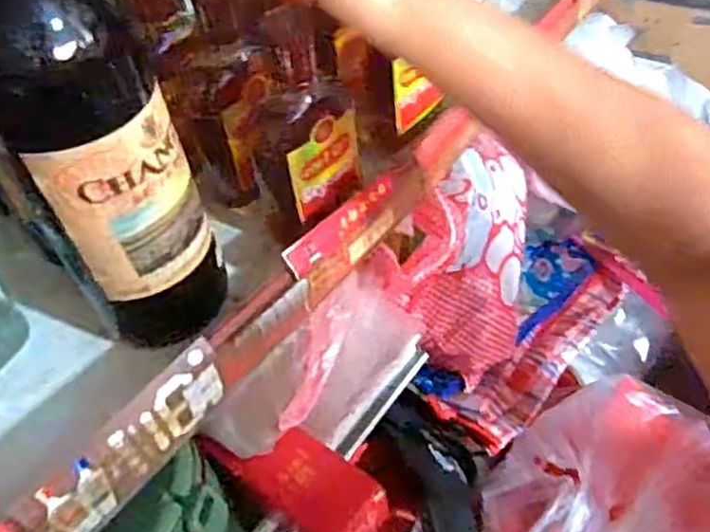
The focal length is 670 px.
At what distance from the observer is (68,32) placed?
0.29m

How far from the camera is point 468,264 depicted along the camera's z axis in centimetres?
68.7

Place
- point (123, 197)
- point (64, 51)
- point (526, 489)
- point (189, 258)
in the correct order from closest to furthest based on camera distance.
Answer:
point (64, 51) < point (123, 197) < point (189, 258) < point (526, 489)

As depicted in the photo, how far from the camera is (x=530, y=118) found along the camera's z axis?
0.32 m

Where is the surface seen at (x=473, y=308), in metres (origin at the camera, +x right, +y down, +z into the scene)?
(0.130, 0.043, 0.722)

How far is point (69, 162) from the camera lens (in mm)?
321

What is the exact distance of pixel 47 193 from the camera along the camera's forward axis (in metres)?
0.33

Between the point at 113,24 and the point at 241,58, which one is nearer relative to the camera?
the point at 113,24

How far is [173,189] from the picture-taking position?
1.190 feet

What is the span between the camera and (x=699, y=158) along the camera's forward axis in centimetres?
29.2

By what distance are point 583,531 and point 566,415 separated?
0.424ft

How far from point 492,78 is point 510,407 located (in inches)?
21.29

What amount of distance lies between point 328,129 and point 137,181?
0.12 meters

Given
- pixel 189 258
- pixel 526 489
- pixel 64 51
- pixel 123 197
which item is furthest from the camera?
pixel 526 489

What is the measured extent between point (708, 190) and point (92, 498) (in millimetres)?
334

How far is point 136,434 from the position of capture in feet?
1.27

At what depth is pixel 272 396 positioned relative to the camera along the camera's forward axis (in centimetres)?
52.3

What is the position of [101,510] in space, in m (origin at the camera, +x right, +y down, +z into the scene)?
(-0.119, 0.116, 0.394)

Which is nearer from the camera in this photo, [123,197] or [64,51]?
[64,51]

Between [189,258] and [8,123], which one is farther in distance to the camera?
[189,258]

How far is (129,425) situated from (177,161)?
133 mm

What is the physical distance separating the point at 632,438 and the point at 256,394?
0.54 meters

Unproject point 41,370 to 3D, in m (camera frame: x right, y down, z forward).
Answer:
(-0.174, 0.054, 0.451)
